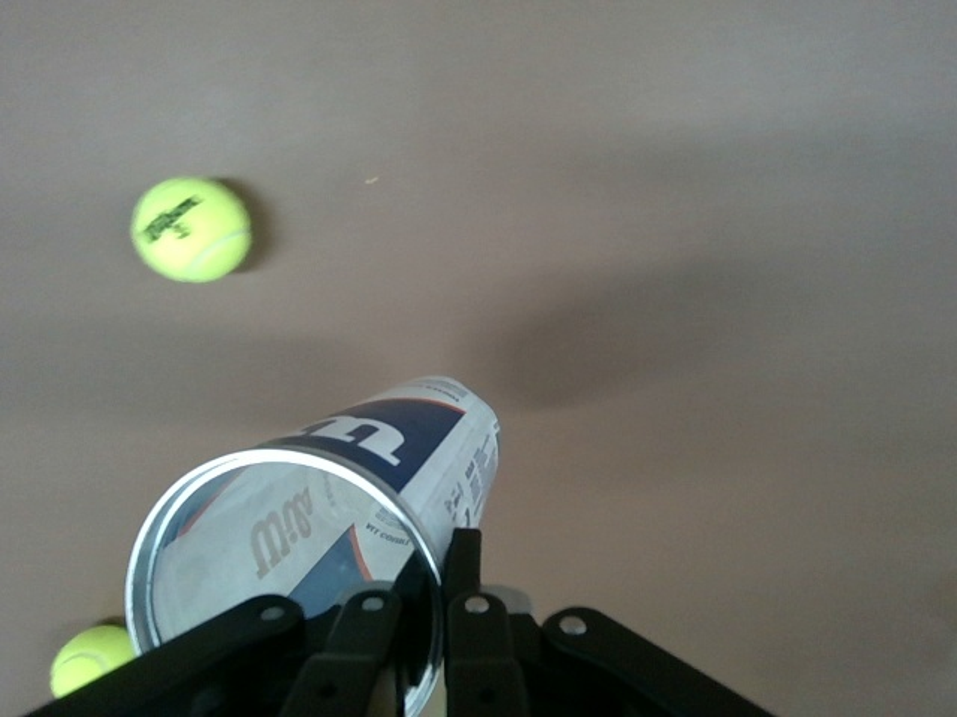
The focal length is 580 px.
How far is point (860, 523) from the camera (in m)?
0.549
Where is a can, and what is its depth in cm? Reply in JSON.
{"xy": [314, 514], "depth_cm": 20.9}
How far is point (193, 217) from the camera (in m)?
0.364
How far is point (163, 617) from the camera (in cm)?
16.2
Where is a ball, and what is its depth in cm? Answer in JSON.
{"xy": [190, 235], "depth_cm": 36.5}
